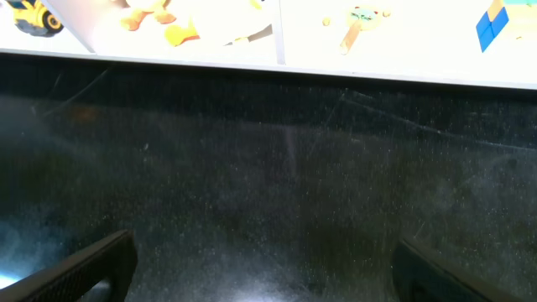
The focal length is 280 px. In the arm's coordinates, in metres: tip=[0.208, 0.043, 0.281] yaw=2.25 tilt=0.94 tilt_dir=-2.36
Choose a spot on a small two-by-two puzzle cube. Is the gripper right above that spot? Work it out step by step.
Small two-by-two puzzle cube: at (509, 17)
Going straight down, the gripper lands at: (297, 269)
Gap right in the image ≈ 0.245 m
Gap up in the image ≈ 0.259 m
Image right, in the arm's axes = (cos(yaw), sin(yaw)) = (cos(2.25), sin(2.25)) = (-0.628, 0.778)
Image up, in the arm's axes = (-sin(yaw), cos(yaw)) = (-0.778, -0.628)
Move = gap right × image right + gap up × image up = 0.245 × (-0.628, 0.778) + 0.259 × (-0.778, -0.628) = (-0.355, 0.028) m
Target = tip + move = (0.208, 0.043) + (-0.355, 0.028) = (-0.147, 0.071) m
Length of the move = √((-0.355)² + 0.028²) = 0.356 m
Lined up (within 0.02 m)? 0.356 ≥ 0.02, so no
